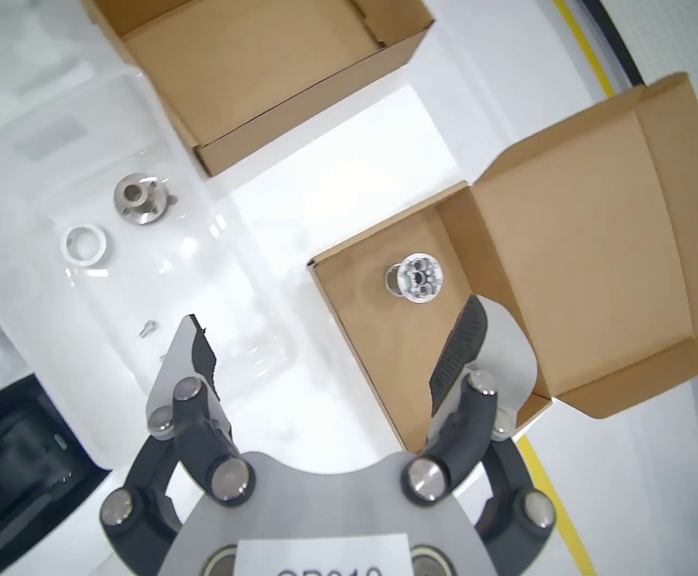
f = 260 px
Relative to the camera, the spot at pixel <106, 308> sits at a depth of 285 millimetres.
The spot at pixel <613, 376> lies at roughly 313 millimetres from the camera.
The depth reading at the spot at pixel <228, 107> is 299 millimetres.
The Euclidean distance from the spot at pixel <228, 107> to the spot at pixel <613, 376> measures 587 millimetres.
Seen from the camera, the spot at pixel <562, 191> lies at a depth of 276 millimetres.
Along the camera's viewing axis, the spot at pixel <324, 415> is 342 millimetres out.
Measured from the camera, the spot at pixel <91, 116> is 221 millimetres away.
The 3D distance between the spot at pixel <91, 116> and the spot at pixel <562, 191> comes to 484 millimetres.
